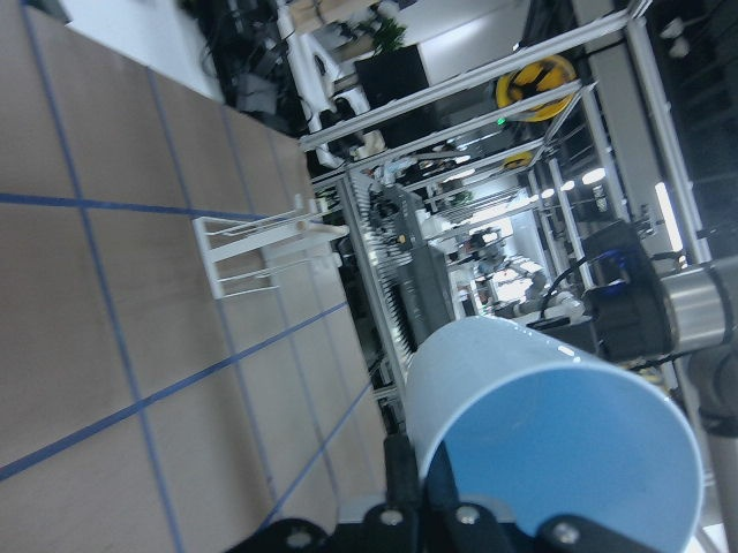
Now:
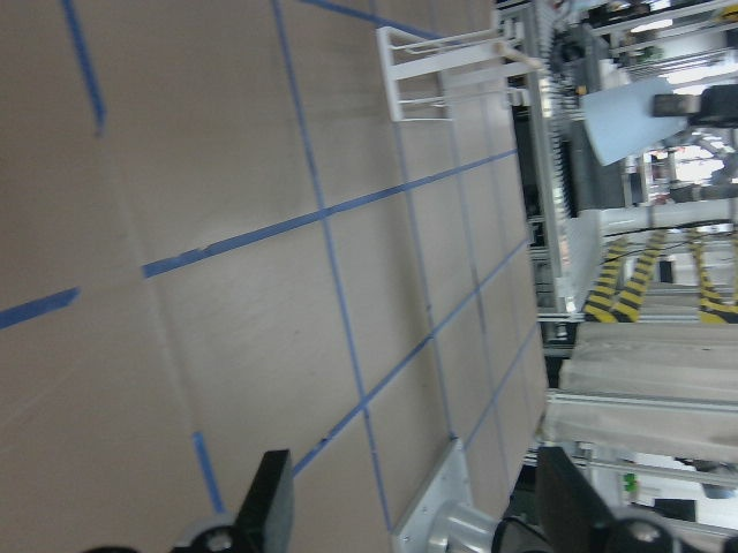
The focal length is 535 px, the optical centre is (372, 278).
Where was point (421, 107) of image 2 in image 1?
[244, 281]
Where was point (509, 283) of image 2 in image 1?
[356, 432]
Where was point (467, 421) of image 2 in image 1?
out of view
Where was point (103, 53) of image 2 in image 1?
out of view
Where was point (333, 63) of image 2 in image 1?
[146, 257]
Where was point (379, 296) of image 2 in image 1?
[212, 479]
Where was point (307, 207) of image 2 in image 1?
[120, 403]
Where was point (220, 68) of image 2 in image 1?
[15, 282]
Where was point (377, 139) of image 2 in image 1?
[199, 320]
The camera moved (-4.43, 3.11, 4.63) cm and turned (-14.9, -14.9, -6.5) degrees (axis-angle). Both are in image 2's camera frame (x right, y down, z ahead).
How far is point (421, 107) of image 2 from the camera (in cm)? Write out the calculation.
In image 1: (244, 281)
Lens distortion: small
Corrected for the turn = (244, 281) rotated by (14.9, 14.9, 6.5) degrees = (393, 133)
Parallax in x = 393 - 421 = -28 px
Pixels from centre = 393 - 372 = 21 px
Depth = (focal length · move right - pixels from centre · move ahead) / parallax = (535 · (-4.43) - 21 · 4.63) / (-28) = (-2370.05 - 97.23) / (-28) = -2467.28 / (-28) = 88.1 cm
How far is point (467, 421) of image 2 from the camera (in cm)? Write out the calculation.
In image 1: out of view, so can't triangulate
Depth ≈ 100.0 cm
